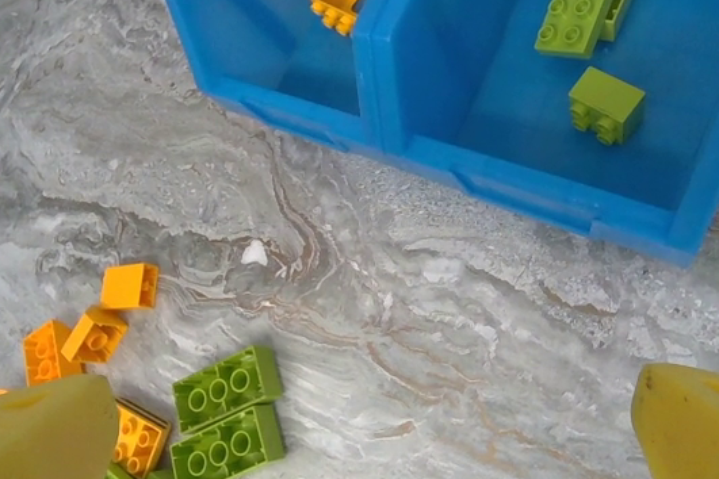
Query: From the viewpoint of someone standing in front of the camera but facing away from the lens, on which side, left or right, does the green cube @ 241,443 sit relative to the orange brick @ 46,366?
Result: Right
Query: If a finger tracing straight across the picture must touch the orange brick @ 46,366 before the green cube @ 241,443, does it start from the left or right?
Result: Left
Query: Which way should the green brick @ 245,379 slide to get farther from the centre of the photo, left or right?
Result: Left
